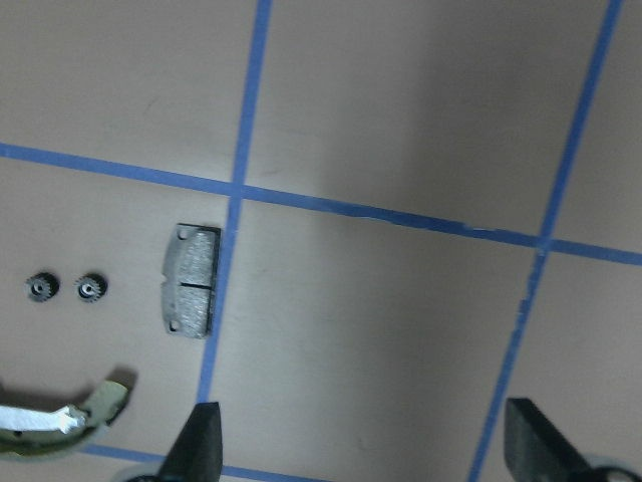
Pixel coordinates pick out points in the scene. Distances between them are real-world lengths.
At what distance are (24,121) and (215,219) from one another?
0.569 feet

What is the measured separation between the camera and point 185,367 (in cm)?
41.7

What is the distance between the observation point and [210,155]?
1.265 ft

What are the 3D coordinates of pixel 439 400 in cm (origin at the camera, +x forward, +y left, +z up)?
(42.3, -10.6, -14.3)

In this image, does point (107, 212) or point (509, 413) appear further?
point (107, 212)

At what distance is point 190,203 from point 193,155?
1.58 inches

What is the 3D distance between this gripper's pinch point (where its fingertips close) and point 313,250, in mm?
245

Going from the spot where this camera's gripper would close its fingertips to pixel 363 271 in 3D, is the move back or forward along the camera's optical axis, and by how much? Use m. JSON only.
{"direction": "forward", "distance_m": 0.242}

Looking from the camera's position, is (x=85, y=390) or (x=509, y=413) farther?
(x=85, y=390)

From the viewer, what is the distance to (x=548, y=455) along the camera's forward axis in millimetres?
116

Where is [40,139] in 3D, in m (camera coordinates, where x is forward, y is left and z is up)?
(0.382, 0.233, 0.086)

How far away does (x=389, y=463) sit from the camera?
43.4cm

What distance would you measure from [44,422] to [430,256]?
0.36m

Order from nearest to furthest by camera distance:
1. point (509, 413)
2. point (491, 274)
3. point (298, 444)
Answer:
point (509, 413), point (491, 274), point (298, 444)

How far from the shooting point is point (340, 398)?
1.387 feet

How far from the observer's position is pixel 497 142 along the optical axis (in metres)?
0.38

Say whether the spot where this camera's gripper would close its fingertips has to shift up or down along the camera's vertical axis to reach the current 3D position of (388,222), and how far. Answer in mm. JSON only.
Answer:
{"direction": "up", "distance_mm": 75}

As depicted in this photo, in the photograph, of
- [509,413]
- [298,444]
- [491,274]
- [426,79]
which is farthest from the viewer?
[298,444]

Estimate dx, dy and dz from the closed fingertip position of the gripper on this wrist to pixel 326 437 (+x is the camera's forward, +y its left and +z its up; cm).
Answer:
(26.9, 1.0, -12.2)

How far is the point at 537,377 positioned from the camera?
0.42 m

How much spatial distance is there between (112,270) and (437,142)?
0.30 metres

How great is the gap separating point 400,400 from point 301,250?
0.17m

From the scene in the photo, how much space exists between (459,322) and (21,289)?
0.38 m

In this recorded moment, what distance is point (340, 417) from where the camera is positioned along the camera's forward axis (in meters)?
0.43

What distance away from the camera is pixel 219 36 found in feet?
1.21

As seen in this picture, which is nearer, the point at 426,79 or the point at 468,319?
the point at 426,79

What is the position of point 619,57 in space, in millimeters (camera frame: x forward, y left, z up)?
(372, -238, 149)
